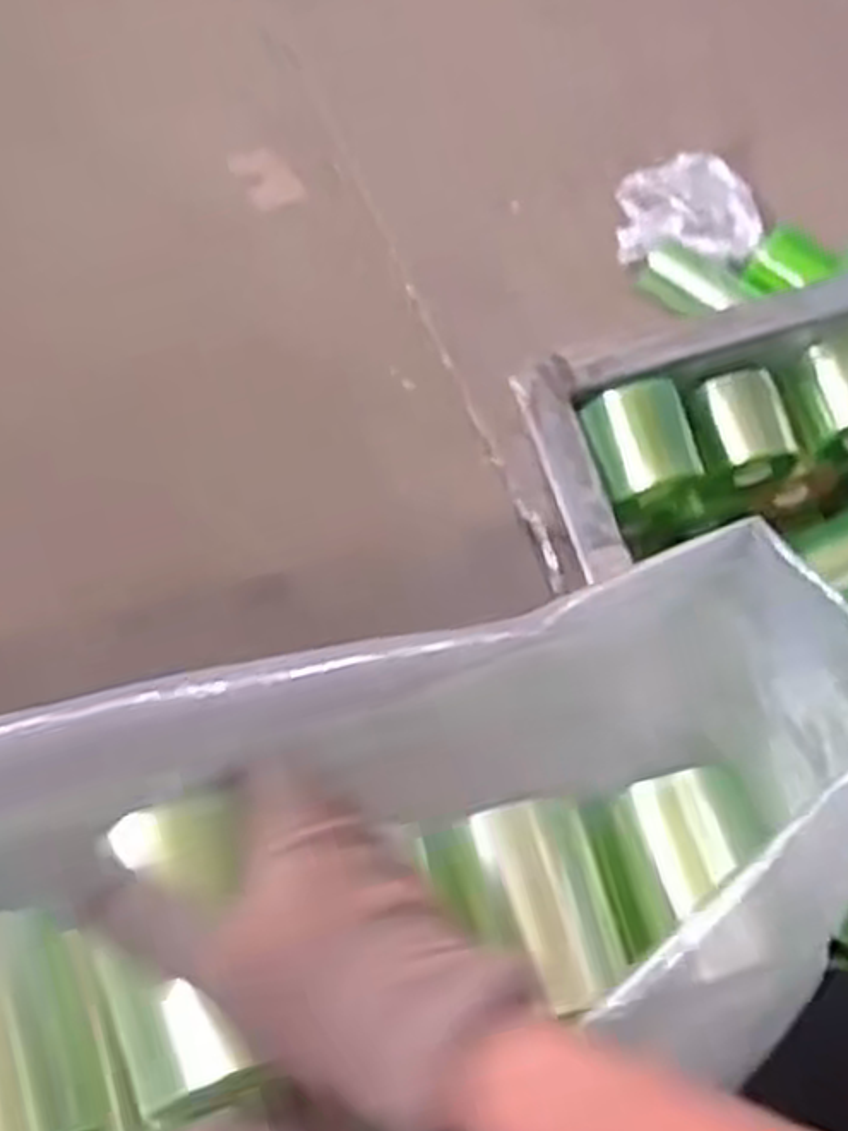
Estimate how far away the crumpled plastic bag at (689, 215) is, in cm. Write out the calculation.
Edge pixels: (617, 222), (764, 222)
Actual size ~ 13.1 cm
Apparent size = 764 - 617 = 147 px
Focal length ~ 1280 px
Distance = focal length * actual size / apparent size = 1280 * 13.1 / 147 = 114.1 cm
